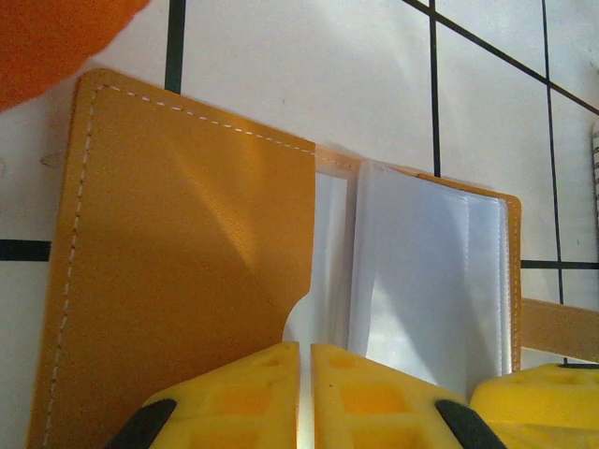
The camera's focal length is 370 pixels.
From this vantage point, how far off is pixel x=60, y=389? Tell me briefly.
65 mm or so.
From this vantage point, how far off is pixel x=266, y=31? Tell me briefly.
I'd say 104 mm.
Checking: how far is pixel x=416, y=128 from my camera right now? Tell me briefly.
Around 137 mm.
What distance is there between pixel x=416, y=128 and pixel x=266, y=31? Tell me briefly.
The distance is about 65 mm.
